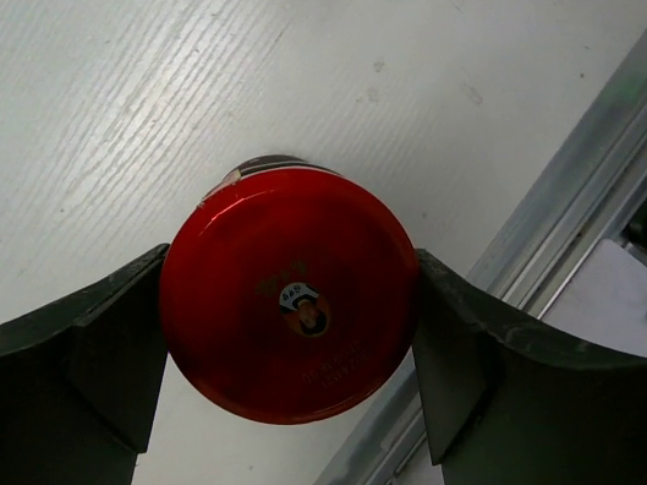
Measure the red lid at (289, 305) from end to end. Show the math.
Actual span ~ 6.4 cm
Opposite edges: (289, 168), (289, 423)
Span in the image = 423 - 168 = 255 px
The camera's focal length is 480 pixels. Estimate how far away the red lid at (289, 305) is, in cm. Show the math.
Distance from the camera = focal length * actual span / span in the image = 480 * 6.4 / 255 = 12.0 cm
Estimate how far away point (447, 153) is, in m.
0.253
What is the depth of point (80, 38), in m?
0.232
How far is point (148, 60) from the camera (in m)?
0.235
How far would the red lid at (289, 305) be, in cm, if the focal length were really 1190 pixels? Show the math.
Distance from the camera = focal length * actual span / span in the image = 1190 * 6.4 / 255 = 29.9 cm
